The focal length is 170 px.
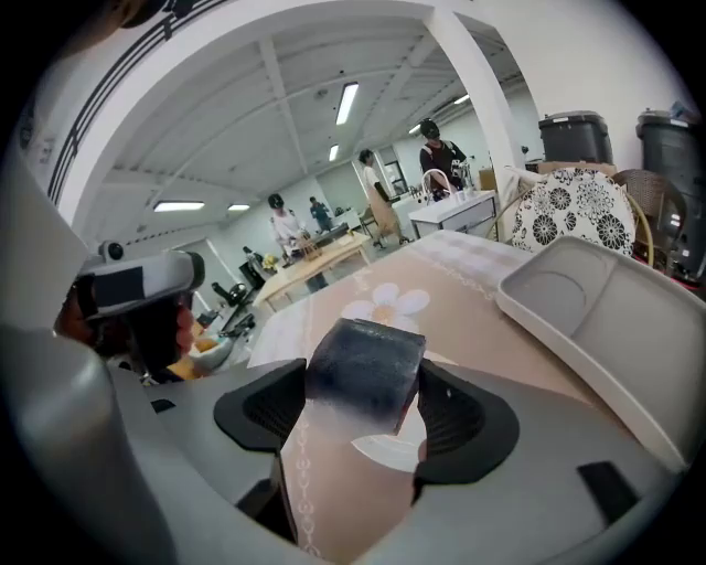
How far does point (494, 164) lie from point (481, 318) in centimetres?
172.5

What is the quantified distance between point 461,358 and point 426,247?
31.6cm

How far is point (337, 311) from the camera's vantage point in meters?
0.358

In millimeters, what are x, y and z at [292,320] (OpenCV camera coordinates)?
(-170, 102, 406)

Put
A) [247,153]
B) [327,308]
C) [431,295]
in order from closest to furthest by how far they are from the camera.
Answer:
[431,295]
[327,308]
[247,153]

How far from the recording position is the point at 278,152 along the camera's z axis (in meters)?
2.748

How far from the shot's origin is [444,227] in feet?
3.731

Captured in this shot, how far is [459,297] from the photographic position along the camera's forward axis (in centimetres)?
24.1

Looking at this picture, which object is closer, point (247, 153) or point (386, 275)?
point (386, 275)

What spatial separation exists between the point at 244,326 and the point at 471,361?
3594 mm

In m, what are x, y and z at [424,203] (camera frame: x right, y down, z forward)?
(1.594, -1.893, 3.704)

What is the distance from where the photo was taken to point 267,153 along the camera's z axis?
256.9cm

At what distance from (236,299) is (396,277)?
481.6cm

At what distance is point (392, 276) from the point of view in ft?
1.244

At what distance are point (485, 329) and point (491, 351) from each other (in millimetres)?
33

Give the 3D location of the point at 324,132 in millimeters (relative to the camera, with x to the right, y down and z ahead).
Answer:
(-747, -3252, 2903)

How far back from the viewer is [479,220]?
116.3 centimetres

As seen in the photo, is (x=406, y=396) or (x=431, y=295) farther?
(x=431, y=295)

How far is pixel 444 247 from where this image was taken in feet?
1.248

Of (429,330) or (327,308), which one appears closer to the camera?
(429,330)

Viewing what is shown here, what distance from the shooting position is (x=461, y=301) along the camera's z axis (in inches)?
9.11

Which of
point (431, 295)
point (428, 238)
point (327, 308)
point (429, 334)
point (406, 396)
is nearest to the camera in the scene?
point (406, 396)

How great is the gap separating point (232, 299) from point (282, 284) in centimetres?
332.2
